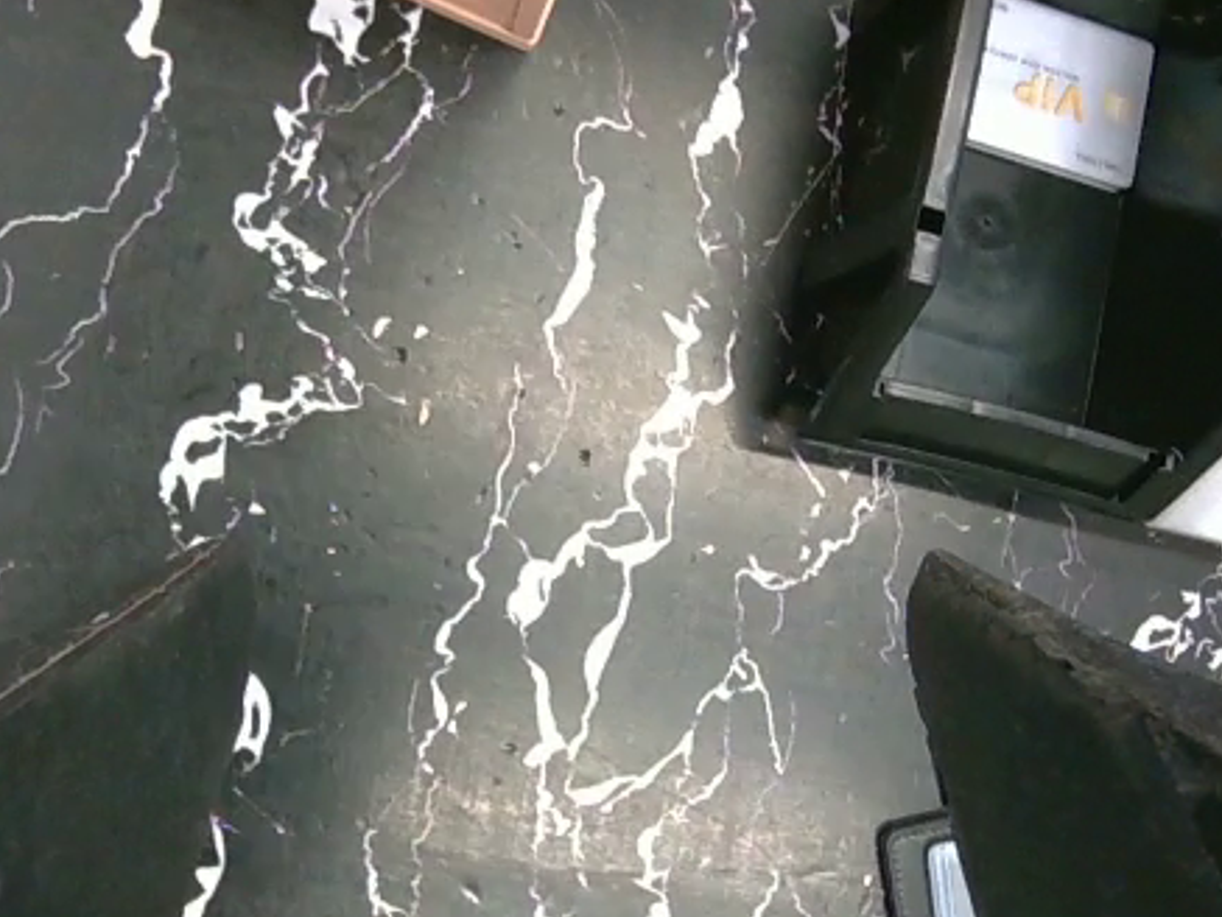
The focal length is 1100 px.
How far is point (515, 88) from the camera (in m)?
0.34
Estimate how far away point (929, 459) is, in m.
0.33
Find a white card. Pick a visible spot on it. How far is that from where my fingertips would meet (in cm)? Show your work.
Where the fingertips would meet: pixel (578, 569), depth ≈ 14.9 cm
White card: pixel (1064, 79), depth ≈ 37.0 cm
Ahead = object depth − fingertip depth = 37.0 − 14.9 = 22.1 cm
Right of the fingertips ≈ 16.2 cm
Down from the fingertips ≈ -13.8 cm
Straight-line distance = √(ahead² + right² + down²) = √(22.1² + 16.2² + (-13.8)²) = 30.7 cm
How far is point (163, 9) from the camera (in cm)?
32.2
